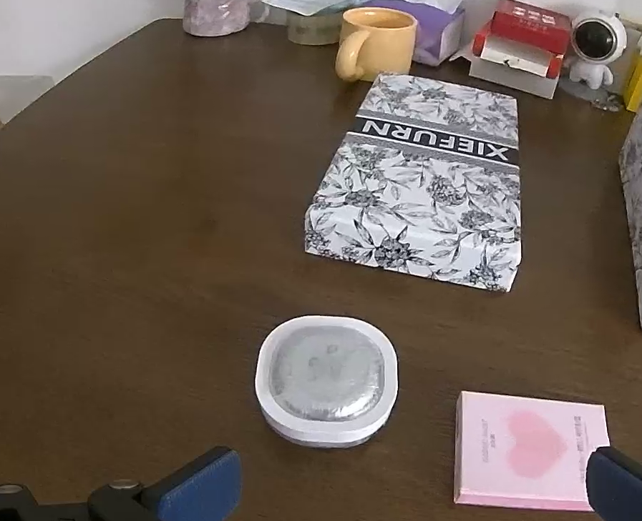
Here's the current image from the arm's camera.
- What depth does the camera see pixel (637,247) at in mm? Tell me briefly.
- Pixel (637,247) sits 411 millimeters from the camera.
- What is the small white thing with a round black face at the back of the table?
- It is a small astronaut figure.
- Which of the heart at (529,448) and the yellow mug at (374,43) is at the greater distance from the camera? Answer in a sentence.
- Measured from the camera, the farther of the heart at (529,448) and the yellow mug at (374,43) is the yellow mug.
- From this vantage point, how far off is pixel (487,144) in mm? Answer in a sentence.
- In this image, the depth of pixel (487,144) is roughly 470 millimeters.
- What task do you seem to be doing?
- I seem to be reaching with my open gripper toward the items on the table, perhaps to pick one up.
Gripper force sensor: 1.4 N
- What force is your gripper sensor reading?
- My gripper force sensor reads 1.4 N.
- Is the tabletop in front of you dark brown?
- Yes, it is.
